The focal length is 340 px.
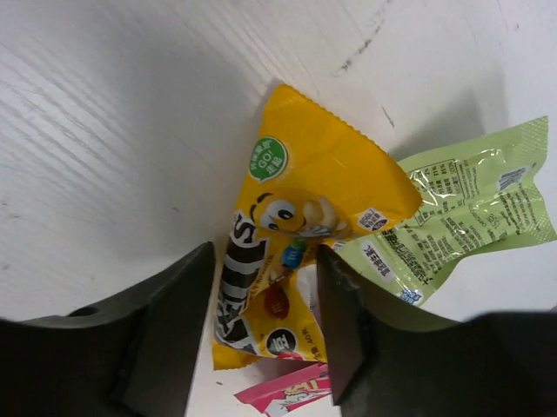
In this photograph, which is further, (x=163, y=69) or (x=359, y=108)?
(x=359, y=108)

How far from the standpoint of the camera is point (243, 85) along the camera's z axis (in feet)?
0.406

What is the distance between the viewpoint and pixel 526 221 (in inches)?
6.56

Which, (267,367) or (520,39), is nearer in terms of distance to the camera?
(520,39)

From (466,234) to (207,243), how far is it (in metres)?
0.124

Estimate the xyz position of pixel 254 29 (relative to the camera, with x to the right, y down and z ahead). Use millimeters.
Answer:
(-8, -63, 116)

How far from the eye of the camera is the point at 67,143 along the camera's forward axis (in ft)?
0.382

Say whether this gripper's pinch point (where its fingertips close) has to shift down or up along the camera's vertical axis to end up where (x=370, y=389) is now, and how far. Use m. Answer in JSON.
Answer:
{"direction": "down", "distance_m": 0.018}

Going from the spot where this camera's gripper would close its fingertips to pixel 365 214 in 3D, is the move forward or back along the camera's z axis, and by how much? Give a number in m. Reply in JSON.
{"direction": "back", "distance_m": 0.028}

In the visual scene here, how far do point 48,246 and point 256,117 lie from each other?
3.77 inches

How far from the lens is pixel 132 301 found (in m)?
0.083

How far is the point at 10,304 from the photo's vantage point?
0.140 metres

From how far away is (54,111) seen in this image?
111 mm

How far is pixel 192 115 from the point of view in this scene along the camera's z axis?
124 millimetres

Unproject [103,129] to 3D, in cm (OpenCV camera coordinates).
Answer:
(-6.1, -2.9, 11.8)

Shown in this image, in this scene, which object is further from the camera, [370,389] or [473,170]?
[473,170]

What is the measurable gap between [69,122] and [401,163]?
13.2cm

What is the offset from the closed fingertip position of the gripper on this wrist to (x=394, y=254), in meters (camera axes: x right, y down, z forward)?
(0.067, 0.005, 0.030)

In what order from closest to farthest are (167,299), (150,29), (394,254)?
1. (167,299)
2. (150,29)
3. (394,254)

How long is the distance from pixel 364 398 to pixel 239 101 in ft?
0.337

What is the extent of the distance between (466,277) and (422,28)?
16.1cm

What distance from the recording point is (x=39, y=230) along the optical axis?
0.128 metres

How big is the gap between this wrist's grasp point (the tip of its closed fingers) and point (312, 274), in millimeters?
40

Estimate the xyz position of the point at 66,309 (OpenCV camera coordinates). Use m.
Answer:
(-0.093, 0.042, 0.148)

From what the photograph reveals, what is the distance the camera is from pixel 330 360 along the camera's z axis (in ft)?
0.339

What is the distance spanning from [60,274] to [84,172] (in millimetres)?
48

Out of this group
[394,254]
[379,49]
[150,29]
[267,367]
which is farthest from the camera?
[267,367]
